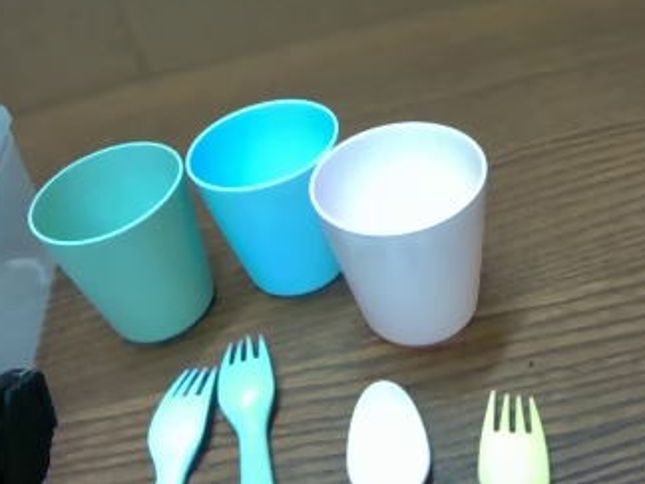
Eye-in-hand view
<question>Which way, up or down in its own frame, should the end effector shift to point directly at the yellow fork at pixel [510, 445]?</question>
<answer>down</answer>
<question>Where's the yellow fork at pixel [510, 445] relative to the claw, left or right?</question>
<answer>right</answer>
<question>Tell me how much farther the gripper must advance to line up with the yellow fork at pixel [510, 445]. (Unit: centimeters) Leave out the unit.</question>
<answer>10.8</answer>
